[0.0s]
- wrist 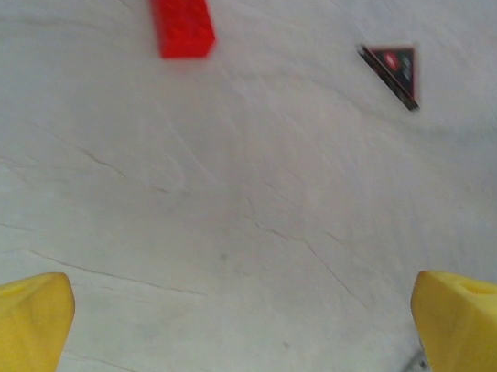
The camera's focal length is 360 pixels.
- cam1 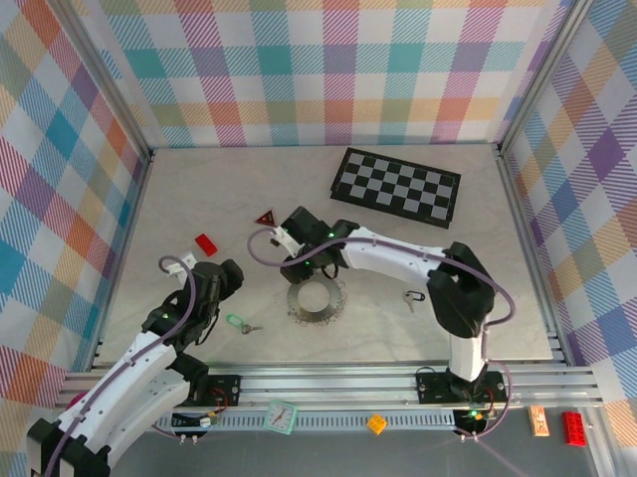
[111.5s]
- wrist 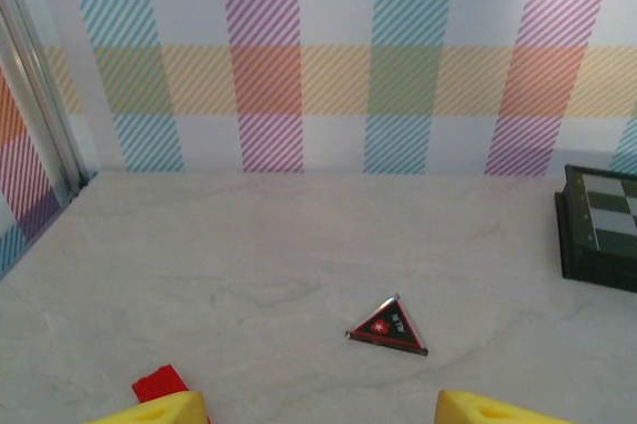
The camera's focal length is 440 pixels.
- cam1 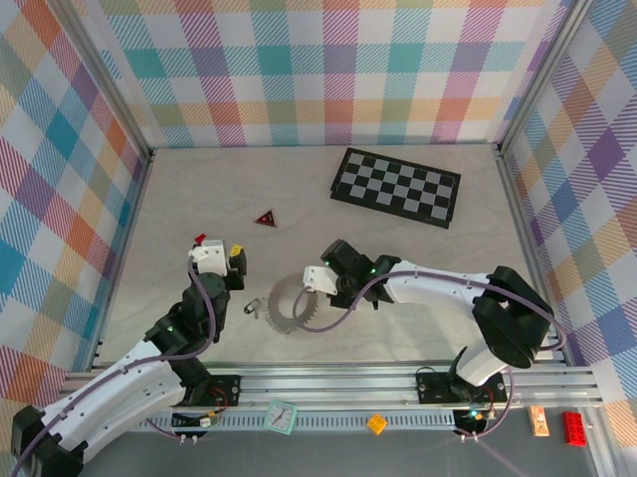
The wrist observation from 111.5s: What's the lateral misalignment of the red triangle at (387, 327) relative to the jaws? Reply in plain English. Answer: About 6.1 cm to the right, I think.
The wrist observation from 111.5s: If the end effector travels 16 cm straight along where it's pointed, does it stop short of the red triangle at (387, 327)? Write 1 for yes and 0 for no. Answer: 1
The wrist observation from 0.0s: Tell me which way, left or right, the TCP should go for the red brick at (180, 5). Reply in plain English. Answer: Should be left.
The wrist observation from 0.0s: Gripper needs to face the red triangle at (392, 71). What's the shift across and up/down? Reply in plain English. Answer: Roughly 12.6 cm to the right and 0.6 cm up.
